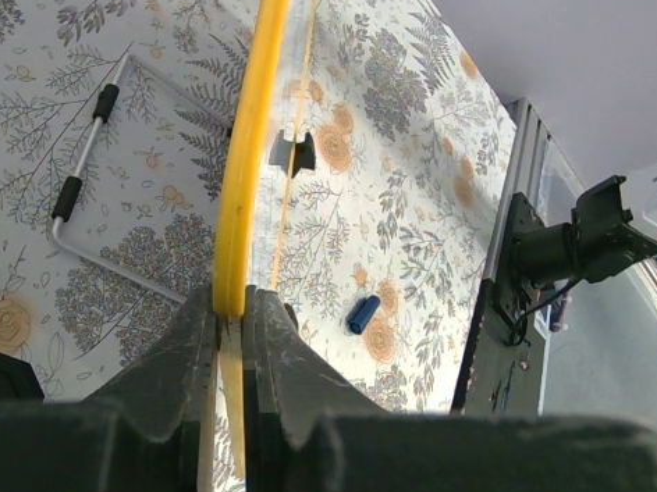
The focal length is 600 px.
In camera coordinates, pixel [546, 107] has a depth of 95.2 cm.
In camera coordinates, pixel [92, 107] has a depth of 36.1 cm.
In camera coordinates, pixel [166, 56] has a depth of 42.1 cm.
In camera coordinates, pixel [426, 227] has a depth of 62.6 cm.
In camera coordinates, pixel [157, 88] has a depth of 40.7 cm.
